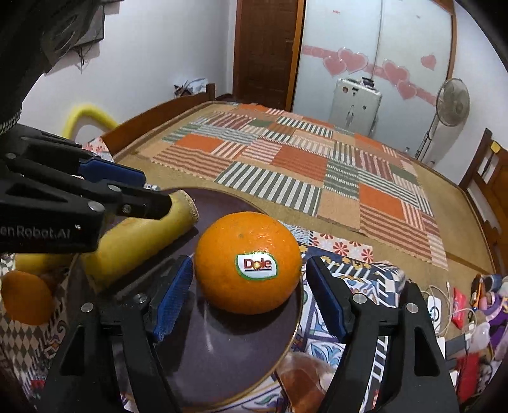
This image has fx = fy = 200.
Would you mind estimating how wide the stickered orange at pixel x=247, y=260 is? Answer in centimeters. Maybe 6.2 cm.
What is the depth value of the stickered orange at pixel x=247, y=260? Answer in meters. 0.096 m, roughly.
